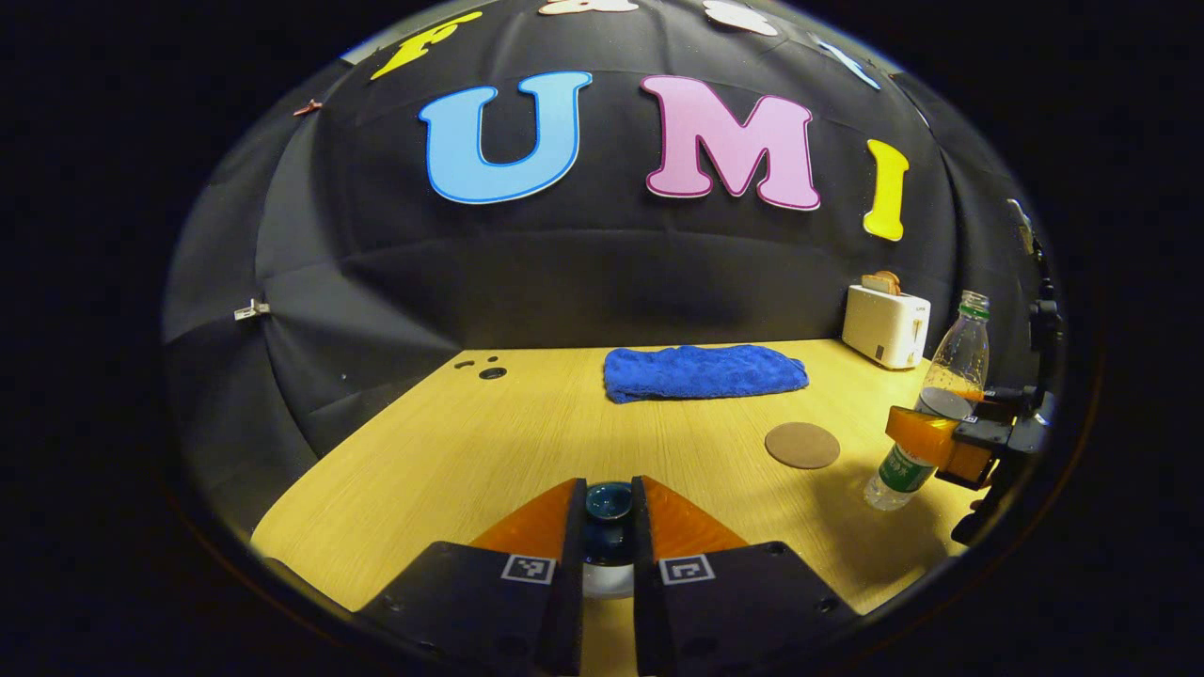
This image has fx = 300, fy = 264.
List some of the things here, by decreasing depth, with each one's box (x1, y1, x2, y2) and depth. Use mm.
1. blue towel: [604, 345, 809, 403]; 462 mm
2. round cork coaster: [765, 422, 840, 469]; 278 mm

